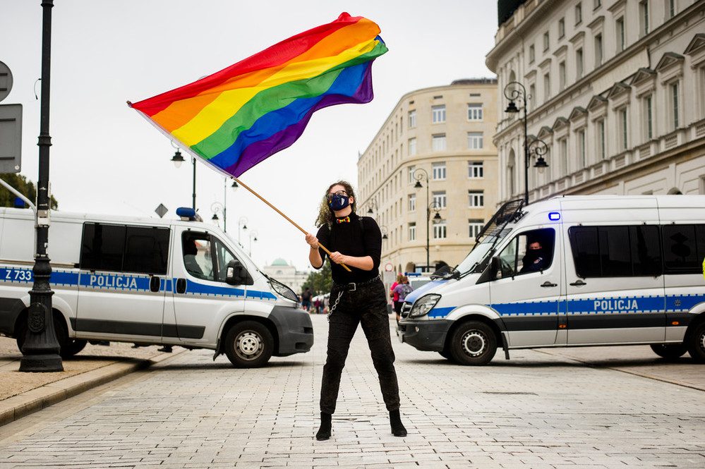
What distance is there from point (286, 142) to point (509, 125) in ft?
168

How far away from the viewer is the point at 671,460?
20.6 ft

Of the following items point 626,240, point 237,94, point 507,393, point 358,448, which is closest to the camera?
point 358,448

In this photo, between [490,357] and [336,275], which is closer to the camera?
[336,275]

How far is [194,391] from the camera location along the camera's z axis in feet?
37.0

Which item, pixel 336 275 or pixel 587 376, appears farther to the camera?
pixel 587 376

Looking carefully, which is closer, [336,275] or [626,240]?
[336,275]

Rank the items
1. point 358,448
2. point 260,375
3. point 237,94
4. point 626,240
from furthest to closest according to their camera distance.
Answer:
point 626,240
point 260,375
point 237,94
point 358,448

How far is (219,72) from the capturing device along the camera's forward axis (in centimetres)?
926

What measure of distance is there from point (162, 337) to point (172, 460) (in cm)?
875

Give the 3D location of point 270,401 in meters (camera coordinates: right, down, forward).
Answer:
(-0.88, 1.80, 10.03)

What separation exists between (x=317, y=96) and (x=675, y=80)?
96.8 feet

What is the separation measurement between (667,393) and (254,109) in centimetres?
601

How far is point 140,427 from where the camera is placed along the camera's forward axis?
8.12 m

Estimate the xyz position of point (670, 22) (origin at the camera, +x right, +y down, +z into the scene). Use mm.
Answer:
(11940, -7969, 34906)

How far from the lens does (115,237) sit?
15.3m

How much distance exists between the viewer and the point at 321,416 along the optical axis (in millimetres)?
7152

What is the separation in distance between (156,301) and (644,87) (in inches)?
1120

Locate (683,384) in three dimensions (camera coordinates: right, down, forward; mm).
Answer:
(4319, 1952, 12141)

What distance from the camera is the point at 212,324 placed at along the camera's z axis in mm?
15000

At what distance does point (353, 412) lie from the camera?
349 inches

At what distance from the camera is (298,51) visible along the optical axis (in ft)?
30.6

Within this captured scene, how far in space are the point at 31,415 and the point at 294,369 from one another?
6.12 metres
